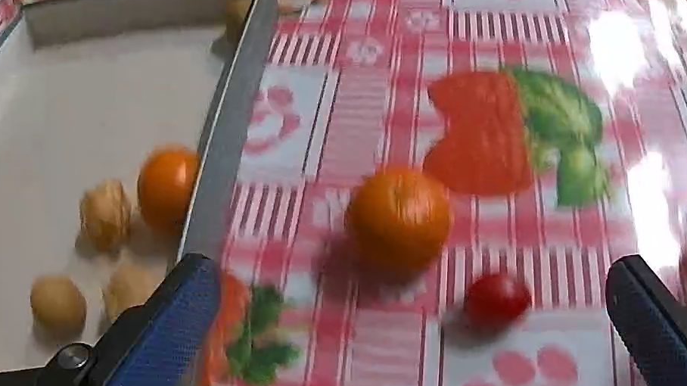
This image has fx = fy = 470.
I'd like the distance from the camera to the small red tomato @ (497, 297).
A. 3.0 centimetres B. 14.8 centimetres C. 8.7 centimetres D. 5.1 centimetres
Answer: B
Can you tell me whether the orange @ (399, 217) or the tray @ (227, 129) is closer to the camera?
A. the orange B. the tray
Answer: A
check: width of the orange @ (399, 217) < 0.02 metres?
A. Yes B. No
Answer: B
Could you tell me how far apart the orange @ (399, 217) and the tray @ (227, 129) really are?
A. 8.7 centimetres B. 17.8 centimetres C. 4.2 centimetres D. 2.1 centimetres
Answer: A
